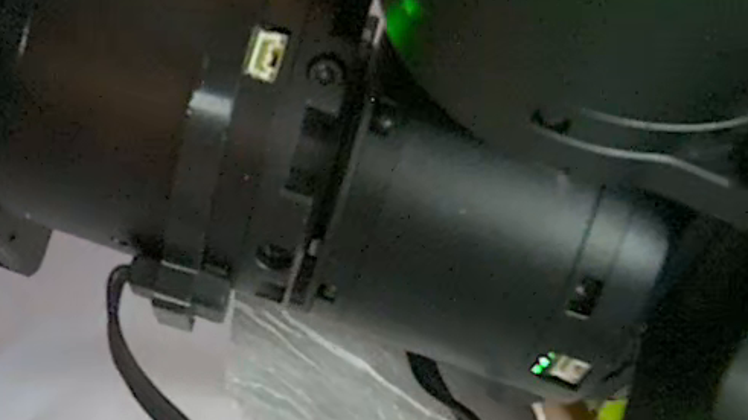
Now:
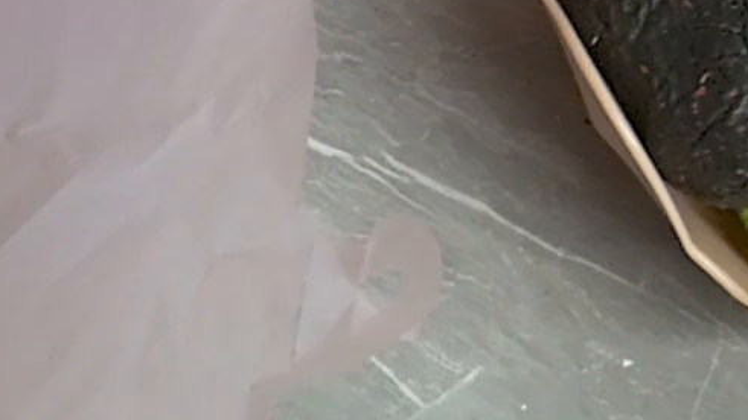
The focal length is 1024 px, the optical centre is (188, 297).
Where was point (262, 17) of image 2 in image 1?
hidden
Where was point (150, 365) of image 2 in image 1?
out of view
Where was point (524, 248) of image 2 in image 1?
[398, 408]
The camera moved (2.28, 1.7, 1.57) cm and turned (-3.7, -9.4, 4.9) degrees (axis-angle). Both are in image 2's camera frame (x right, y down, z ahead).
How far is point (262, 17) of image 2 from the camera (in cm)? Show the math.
Match in image 1: hidden, so can't triangulate
Estimated depth ≈ 28.4 cm
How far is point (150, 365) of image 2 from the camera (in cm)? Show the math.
Match in image 1: out of view, so can't triangulate
Estimated depth ≈ 25.2 cm
